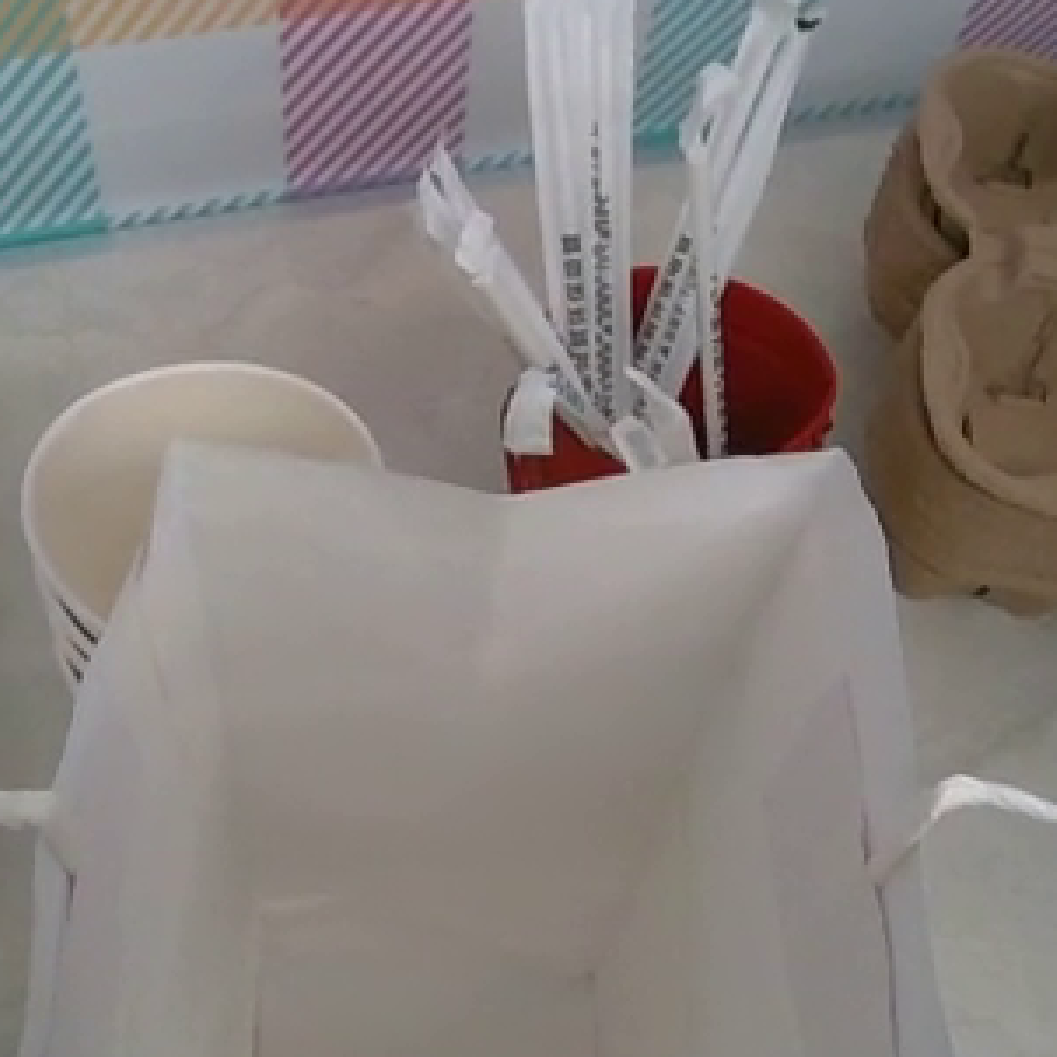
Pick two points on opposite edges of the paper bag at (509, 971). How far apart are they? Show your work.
Actual size: about 12.2 cm
Edge pixels: (33, 971), (929, 971)
Size in the image = 929 - 33 = 896 px
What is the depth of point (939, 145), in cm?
52.6
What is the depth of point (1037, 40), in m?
0.714
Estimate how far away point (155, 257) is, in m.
0.617
